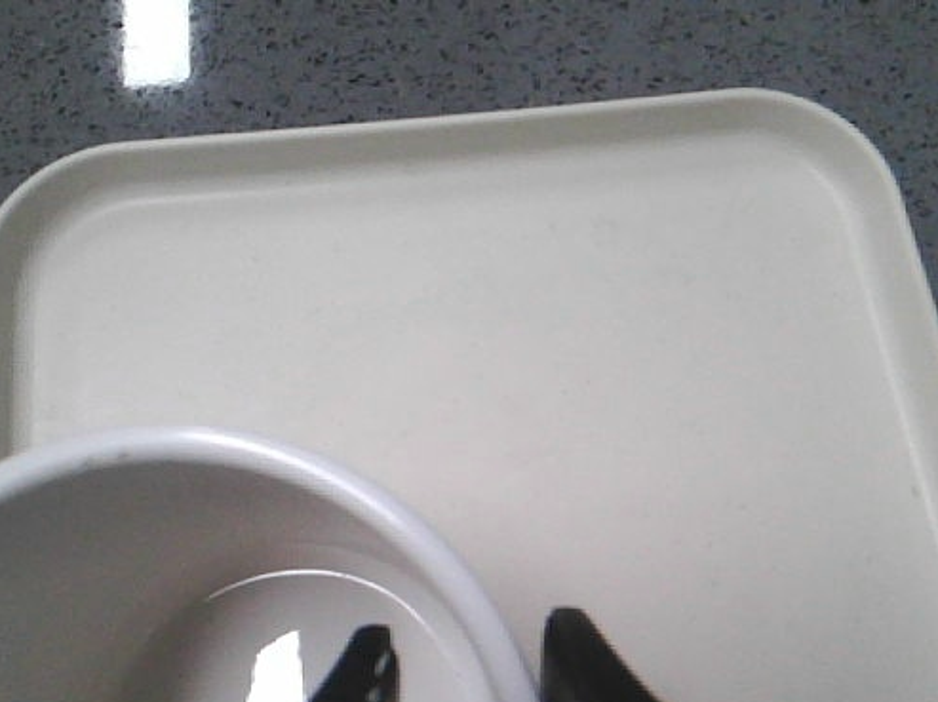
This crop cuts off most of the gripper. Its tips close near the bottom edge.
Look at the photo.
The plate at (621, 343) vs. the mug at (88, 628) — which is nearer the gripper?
mug
